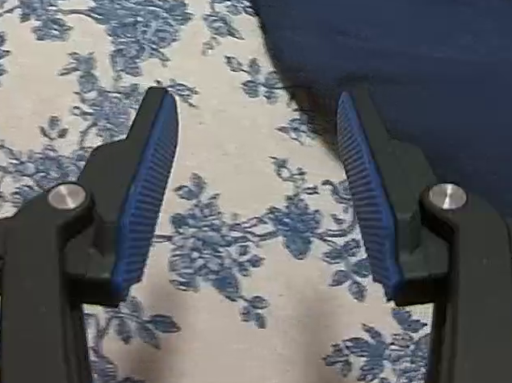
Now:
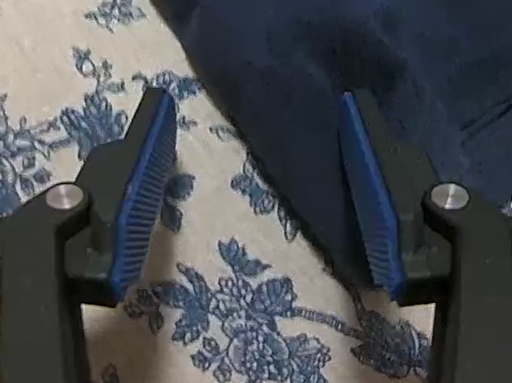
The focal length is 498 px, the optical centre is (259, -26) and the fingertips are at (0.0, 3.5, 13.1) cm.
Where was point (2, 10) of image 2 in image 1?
[202, 118]
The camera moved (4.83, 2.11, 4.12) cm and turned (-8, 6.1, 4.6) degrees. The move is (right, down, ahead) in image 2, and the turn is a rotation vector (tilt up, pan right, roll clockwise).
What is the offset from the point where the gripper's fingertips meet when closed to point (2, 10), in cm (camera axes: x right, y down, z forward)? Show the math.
Same point in image 1: (202, 118)
Lens distortion: too large to triangulate
Estimated depth ≈ 15.3 cm
Right of the camera ≈ -8.8 cm
Down from the camera ≈ 1.2 cm
Offset = (right, down, depth) − fingertips = (-8.8, 1.2, 15.3) − (0.0, 3.5, 13.1) = (-8.8, -2.3, 2.2) cm
Between the fingers? no
